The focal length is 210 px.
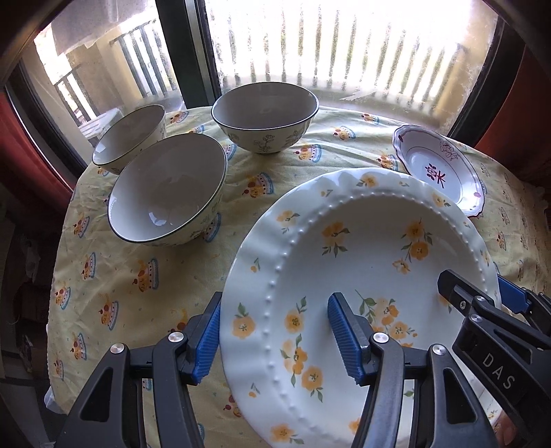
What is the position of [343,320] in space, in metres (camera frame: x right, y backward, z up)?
(0.031, -0.092, -0.038)

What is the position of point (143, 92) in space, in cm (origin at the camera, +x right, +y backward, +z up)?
(-147.0, -153.4, 162.6)

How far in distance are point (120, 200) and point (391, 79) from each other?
85.41 inches

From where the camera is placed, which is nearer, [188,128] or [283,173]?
[283,173]

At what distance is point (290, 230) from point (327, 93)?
6.483ft

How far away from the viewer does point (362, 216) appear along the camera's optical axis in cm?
12.9

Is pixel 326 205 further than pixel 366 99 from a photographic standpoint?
No

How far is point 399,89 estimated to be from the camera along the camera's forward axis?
1363 mm

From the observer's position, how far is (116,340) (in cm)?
16.6

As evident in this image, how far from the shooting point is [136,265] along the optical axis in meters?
0.20

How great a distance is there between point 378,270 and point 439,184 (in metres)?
0.23

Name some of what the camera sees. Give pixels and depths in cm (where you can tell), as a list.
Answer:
- small bowl (129, 140): 24.4 cm
- beaded flower plate (362, 262): 13.3 cm
- big bowl (169, 190): 20.5 cm
- window (327, 45)
- counter (138, 276): 19.5 cm

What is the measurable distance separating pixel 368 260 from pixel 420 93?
228.9 cm

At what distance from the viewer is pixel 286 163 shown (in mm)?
254

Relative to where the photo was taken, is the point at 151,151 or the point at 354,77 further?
the point at 354,77

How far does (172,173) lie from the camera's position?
0.20 meters

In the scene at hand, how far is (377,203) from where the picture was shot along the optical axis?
12.7cm

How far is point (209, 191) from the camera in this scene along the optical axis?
0.649 feet
